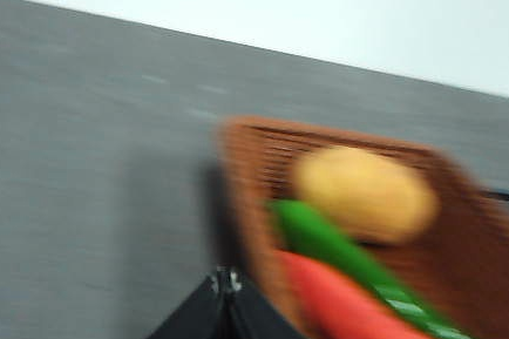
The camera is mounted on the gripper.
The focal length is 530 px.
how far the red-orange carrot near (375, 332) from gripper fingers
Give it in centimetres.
approximately 15.6 centimetres
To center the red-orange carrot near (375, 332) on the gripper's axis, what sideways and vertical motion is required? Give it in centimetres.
7.3 centimetres right, then 9.0 centimetres down
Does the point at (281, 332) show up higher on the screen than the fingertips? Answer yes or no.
no
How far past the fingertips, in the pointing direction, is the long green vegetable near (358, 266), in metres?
approximately 0.159 metres
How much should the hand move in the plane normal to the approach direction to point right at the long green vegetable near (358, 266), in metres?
0.077 metres right, then 0.085 metres down
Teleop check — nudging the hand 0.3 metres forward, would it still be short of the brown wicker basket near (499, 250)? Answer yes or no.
no
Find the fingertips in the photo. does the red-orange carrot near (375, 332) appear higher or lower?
lower
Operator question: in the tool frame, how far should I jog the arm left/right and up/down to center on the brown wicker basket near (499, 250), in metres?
0.175 metres right, then 0.091 metres down
